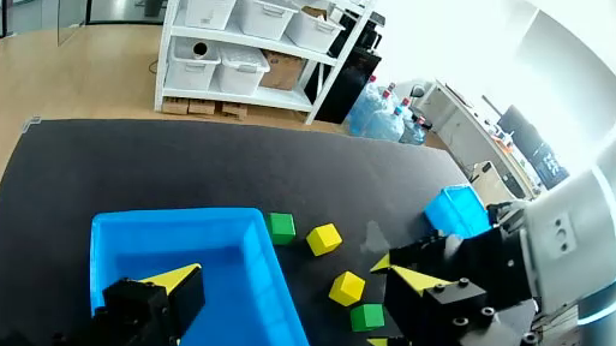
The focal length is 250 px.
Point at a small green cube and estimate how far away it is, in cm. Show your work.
Position in the image: (280, 225)
Edge pixels: (280, 213), (280, 244)
Size in pixels = 244 − 213 = 31 px
Real size ≈ 4.0 cm
Distance from the camera = focal length × real size ÷ size in pixels = 250 × 4.0 ÷ 31 = 32.3 cm
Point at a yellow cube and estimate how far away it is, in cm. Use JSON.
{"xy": [347, 288], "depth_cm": 27.9}
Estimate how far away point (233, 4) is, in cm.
106.7
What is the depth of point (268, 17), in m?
1.178
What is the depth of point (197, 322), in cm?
21.3
